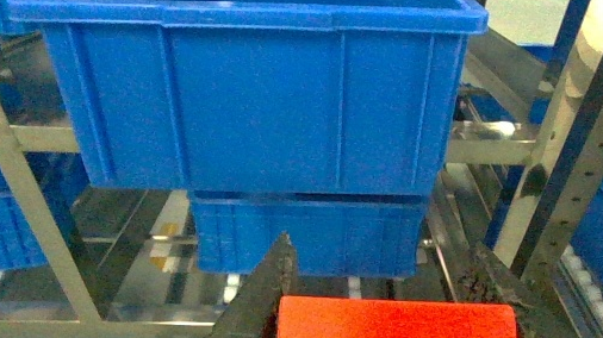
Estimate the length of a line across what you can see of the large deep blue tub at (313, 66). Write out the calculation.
Real size ≈ 31.1 cm
Endpoints: (53, 62), (460, 69)
Apparent size = √((460 - 53)² + (69 - 62)²) = 407 px
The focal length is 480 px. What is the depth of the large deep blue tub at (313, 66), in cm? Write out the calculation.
Depth = focal length · real size / apparent size = 480 · 31.1 / 407 = 36.7 cm
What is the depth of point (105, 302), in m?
0.85
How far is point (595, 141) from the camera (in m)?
0.60
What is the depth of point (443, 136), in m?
0.41
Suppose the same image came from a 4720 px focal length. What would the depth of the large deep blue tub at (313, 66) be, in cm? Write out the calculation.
Depth = focal length · real size / apparent size = 4720 · 31.1 / 407 = 360.7 cm
